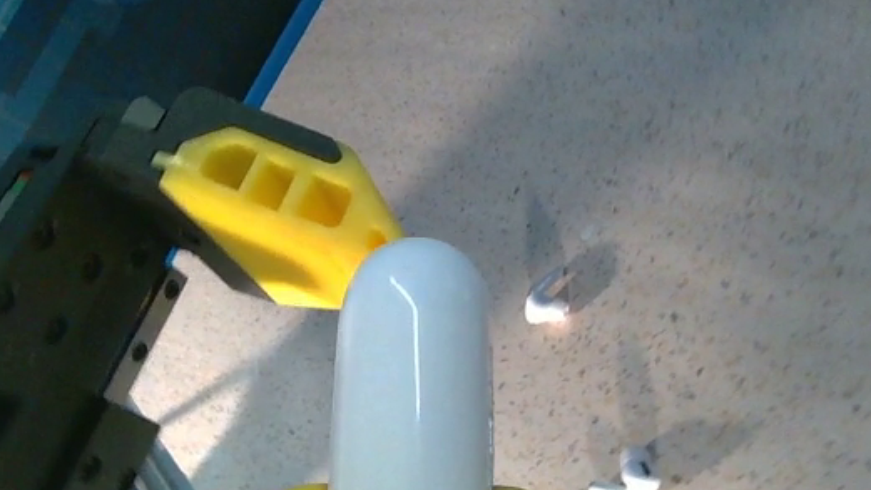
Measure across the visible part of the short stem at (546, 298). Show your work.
Physical size ≈ 2.8 cm
Opposite edges: (546, 322), (548, 272)
Apparent size = √((548 - 546)² + (322 - 272)²) = 50 px
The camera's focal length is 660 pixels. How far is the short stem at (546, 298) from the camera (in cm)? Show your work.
Distance = focal length × physical size / apparent size = 660 × 2.8 / 50 = 37.0 cm
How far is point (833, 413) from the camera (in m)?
0.25
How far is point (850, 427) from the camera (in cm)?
24.4
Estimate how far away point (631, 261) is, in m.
0.33
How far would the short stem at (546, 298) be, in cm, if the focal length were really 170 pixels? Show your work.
Distance = focal length × physical size / apparent size = 170 × 2.8 / 50 = 9.5 cm
